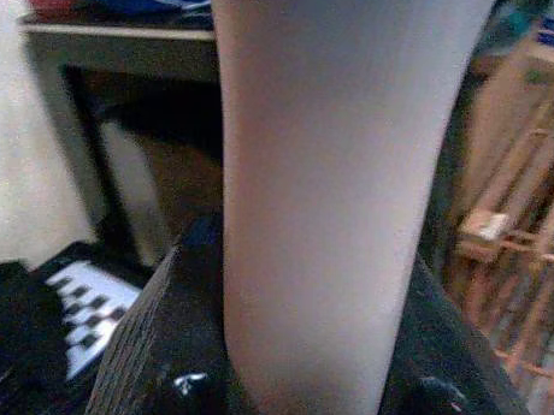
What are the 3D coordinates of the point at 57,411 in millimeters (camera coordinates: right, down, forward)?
(-323, 301, 711)

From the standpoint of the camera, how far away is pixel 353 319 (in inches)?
2.29

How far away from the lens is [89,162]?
0.926 meters

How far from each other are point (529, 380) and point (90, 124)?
2.667 feet

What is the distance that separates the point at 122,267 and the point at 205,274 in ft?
2.969

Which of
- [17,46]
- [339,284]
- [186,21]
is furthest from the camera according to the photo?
[17,46]

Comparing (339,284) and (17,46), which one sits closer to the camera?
(339,284)

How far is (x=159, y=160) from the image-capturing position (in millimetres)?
984

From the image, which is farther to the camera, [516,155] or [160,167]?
[160,167]

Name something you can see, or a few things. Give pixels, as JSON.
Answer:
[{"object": "broom handle", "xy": [336, 138]}]

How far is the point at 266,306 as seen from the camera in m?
0.058

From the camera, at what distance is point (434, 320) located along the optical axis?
0.206 ft

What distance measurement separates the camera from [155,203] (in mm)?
1113

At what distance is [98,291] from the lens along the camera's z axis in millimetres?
876

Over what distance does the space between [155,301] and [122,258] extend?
0.929 m

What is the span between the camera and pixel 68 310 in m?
0.847

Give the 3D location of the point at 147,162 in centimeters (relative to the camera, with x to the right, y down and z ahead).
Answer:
(-27.7, -9.5, 103.1)

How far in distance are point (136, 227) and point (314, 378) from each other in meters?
1.067
